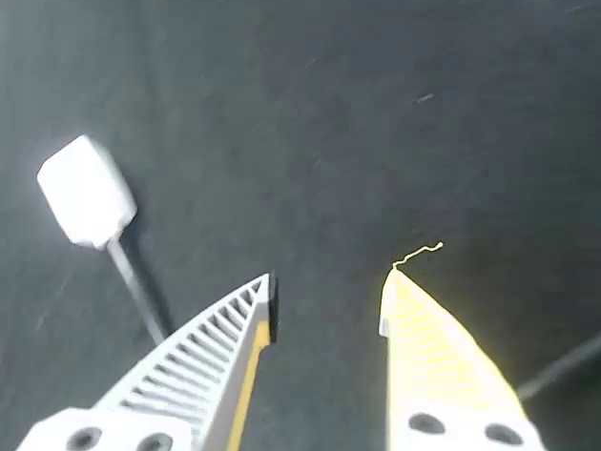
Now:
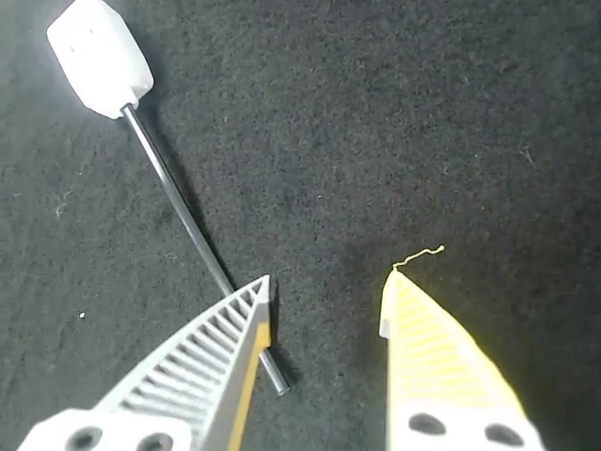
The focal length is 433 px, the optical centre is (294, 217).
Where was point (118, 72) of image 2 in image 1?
[106, 208]
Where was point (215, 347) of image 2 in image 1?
on the gripper
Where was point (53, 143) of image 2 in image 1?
[36, 258]
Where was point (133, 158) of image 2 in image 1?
[112, 279]
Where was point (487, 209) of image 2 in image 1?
hidden
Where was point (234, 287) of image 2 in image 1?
hidden
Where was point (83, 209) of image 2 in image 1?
[62, 323]
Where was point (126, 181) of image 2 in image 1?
[105, 299]
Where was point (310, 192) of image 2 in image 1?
hidden
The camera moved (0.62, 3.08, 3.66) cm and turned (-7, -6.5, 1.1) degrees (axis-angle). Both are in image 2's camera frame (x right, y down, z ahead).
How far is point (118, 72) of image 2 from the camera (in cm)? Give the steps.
In image 1: (106, 208)
Lens distortion: small
With the camera's turn undone = (106, 208) rotated by (7, 6.5, -1.1) degrees = (160, 159)
Shift in y = 159 - 72 = 87 px
Pixels from centre = 159 - 217 = -58 px
Depth = (focal length × move down - pixels from centre × move ahead) / shift = (433 × 3.08 - (-58) × 3.66) / 87 = (1333.64 - (-212.28)) / 87 = 1545.92 / 87 = 17.8 cm
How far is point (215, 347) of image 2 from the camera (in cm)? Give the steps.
In image 1: it moves with the camera, so can't triangulate
Depth ≈ 9.8 cm
